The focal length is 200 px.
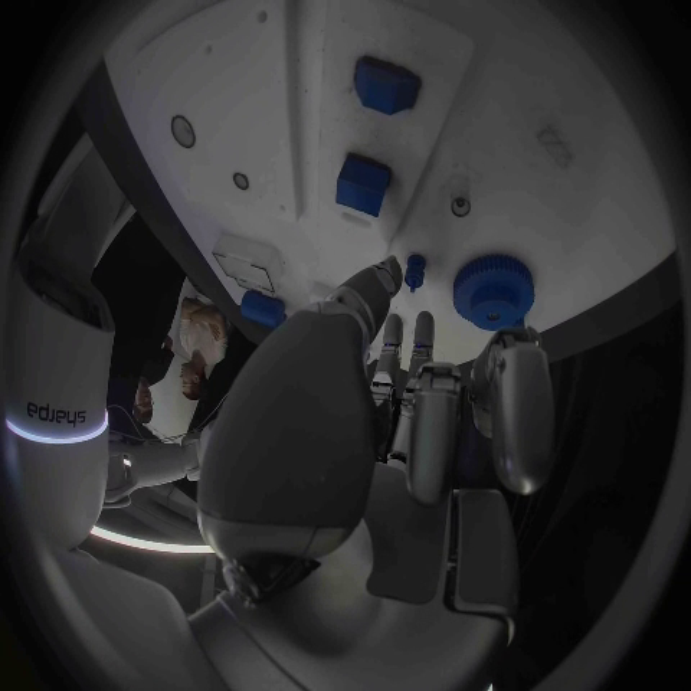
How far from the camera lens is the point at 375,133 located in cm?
6.6

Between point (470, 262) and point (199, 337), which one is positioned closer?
point (470, 262)

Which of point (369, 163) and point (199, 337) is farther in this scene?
point (199, 337)

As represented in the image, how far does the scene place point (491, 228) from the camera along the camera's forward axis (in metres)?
0.089

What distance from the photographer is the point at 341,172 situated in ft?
0.250

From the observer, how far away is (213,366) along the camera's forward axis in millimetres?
1330

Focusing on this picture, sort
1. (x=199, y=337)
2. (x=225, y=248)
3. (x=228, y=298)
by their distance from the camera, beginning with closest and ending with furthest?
1. (x=225, y=248)
2. (x=228, y=298)
3. (x=199, y=337)

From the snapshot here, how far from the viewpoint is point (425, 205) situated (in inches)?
3.80

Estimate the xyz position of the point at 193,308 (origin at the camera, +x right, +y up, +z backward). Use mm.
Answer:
(-1123, 219, -1148)

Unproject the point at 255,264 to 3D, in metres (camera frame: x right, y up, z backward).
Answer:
(-0.087, 0.062, -0.166)

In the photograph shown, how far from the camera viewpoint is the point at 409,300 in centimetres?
17.7

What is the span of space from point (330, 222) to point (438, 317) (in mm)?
127

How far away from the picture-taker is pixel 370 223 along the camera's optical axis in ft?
0.368

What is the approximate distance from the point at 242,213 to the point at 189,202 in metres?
0.067

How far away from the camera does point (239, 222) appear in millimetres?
150

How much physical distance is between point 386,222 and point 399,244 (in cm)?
2.4

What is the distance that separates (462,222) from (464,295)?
0.157ft

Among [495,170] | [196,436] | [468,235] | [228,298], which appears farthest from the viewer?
[196,436]

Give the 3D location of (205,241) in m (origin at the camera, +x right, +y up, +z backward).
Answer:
(-0.173, 0.102, -0.186)

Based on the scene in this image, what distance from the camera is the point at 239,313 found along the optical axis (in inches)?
15.70

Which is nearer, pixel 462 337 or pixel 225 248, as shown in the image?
pixel 225 248

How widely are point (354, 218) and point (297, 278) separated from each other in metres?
0.113

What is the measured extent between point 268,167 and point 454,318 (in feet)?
0.599
